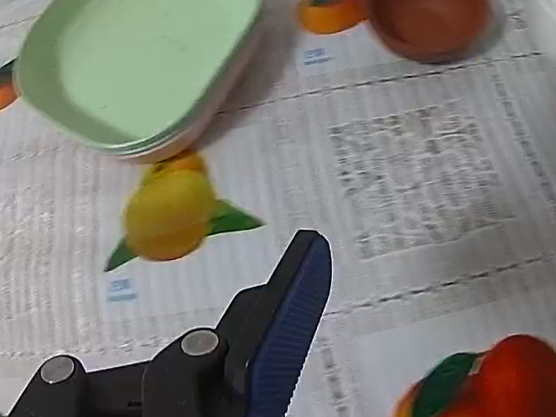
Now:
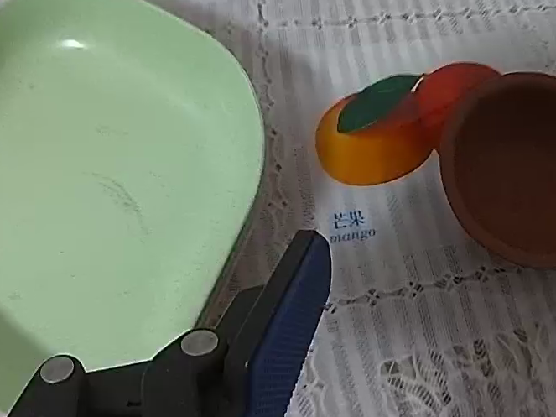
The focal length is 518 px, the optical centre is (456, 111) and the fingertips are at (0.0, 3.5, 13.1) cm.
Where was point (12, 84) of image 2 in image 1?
[107, 0]
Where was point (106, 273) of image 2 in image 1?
[166, 83]
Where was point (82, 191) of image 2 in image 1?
[155, 46]
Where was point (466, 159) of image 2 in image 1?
[381, 4]
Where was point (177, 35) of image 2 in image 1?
out of view
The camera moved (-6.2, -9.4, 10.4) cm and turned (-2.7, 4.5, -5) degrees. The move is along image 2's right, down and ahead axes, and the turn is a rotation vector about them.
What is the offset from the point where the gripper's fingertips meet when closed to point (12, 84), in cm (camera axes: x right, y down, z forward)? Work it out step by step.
Same point in image 1: (107, 0)
Lens distortion: too large to triangulate
Depth ~ 14.8 cm
Right of the camera ~ -17.5 cm
Down from the camera ~ -1.1 cm
Offset = (right, down, depth) - fingertips = (-17.5, -1.1, 14.8) - (0.0, 3.5, 13.1) = (-17.5, -4.6, 1.7) cm
Would closing now pinch that exact spot? no
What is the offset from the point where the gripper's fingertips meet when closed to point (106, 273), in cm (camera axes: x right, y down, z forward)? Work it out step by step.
Same point in image 1: (166, 83)
Lens distortion: too large to triangulate
Depth ~ 13.6 cm
Right of the camera ~ -11.6 cm
Down from the camera ~ 5.3 cm
Offset = (right, down, depth) - fingertips = (-11.6, 5.3, 13.6) - (0.0, 3.5, 13.1) = (-11.6, 1.8, 0.5) cm
Would closing now pinch that exact spot? no
